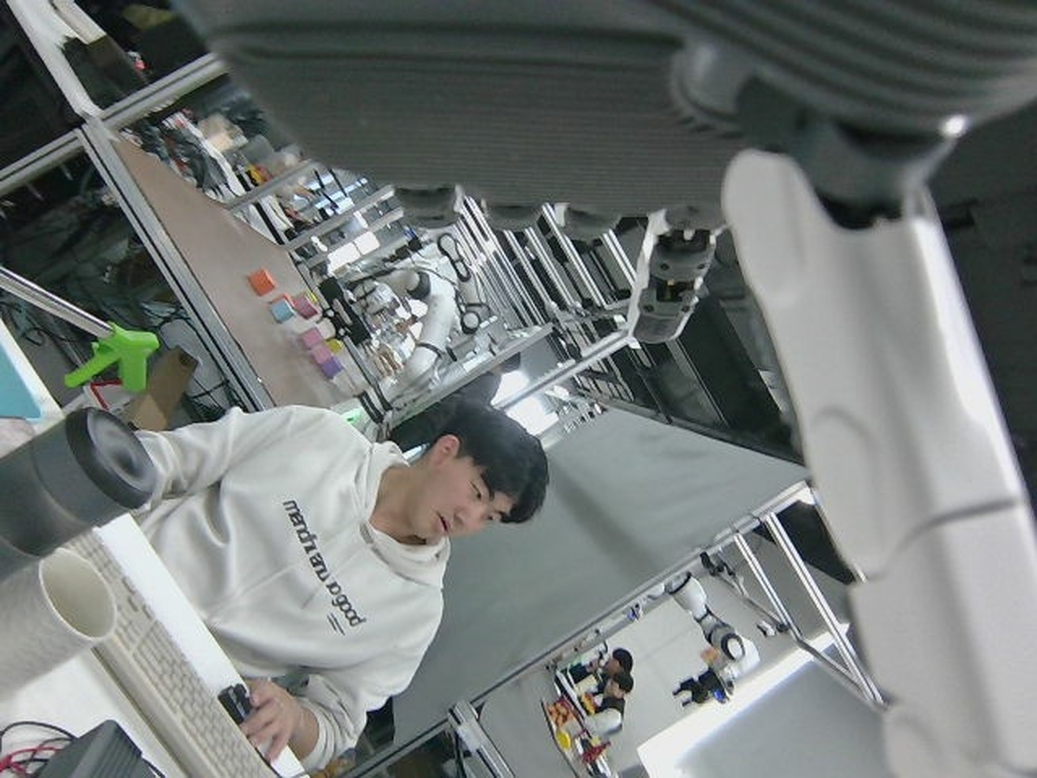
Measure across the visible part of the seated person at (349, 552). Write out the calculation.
True size ≈ 54.0 cm
Edges: (334, 412), (368, 713)
Size in pixels = √((368 - 334)² + (713 - 412)²) = 303 px
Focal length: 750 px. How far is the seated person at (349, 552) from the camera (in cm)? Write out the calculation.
Distance from the camera = focal length × true size / size in pixels = 750 × 54.0 / 303 = 133.7 cm
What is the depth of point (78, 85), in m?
2.011
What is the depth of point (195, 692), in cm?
80.8
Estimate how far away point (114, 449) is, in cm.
48.3
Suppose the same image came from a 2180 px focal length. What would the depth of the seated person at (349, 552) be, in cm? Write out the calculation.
Distance from the camera = focal length × true size / size in pixels = 2180 × 54.0 / 303 = 388.5 cm
